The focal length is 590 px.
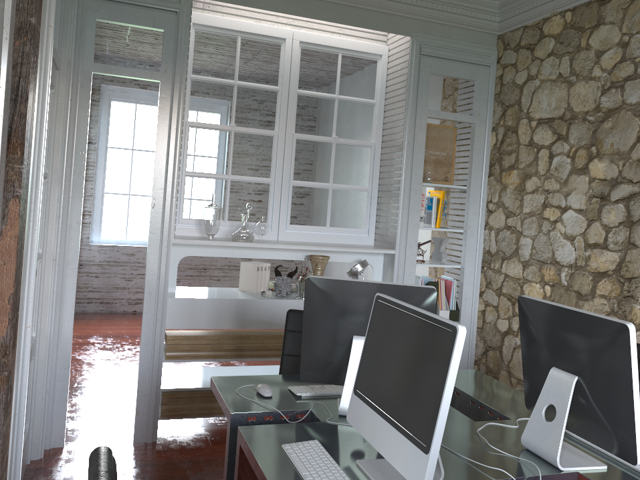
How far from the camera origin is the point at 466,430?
6.98 ft

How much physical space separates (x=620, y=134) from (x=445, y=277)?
1643 mm

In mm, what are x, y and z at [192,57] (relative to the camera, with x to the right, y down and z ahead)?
(-837, -1198, 3803)

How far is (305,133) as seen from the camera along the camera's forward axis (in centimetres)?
412

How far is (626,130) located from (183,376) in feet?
9.80

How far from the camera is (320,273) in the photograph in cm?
393

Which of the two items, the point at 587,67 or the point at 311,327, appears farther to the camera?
the point at 587,67

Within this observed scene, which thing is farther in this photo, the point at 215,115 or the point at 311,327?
the point at 215,115

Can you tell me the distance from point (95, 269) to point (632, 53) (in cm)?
591

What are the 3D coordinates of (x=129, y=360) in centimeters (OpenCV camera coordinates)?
(-165, 104, 518)

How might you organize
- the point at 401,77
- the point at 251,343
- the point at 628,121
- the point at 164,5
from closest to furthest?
the point at 628,121
the point at 164,5
the point at 251,343
the point at 401,77

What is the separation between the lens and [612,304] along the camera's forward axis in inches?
125

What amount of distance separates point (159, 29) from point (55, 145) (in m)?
0.91

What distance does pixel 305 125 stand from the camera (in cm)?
412

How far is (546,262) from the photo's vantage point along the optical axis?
3659 mm

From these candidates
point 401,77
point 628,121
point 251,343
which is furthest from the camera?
point 401,77

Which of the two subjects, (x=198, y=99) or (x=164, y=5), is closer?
(x=164, y=5)

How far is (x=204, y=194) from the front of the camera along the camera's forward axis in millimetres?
3923

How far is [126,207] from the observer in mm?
7136

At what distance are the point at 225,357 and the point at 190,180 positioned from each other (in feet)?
3.82

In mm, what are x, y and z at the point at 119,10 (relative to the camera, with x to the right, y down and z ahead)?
(-1149, -1314, 3301)

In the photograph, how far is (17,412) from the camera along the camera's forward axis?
83.1 inches

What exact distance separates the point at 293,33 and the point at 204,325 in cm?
204
